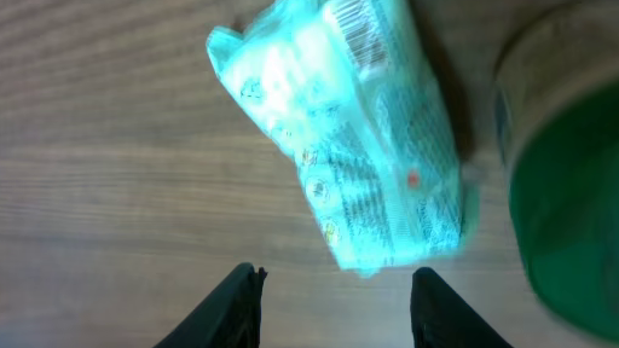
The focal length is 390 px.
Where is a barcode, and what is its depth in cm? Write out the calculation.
Location: (353, 12)
Endpoints: (345, 39), (378, 27)
Span in the image = sqrt((378 - 345)^2 + (39 - 27)^2) = 35 px
True span: about 1.1 cm
Distance from the camera = focal length * true span / span in the image = 390 * 1.1 / 35 = 12.3 cm
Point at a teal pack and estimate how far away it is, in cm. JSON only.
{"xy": [323, 71], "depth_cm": 13.2}
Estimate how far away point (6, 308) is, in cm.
35.4
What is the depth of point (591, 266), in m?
0.085
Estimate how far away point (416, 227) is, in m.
0.150
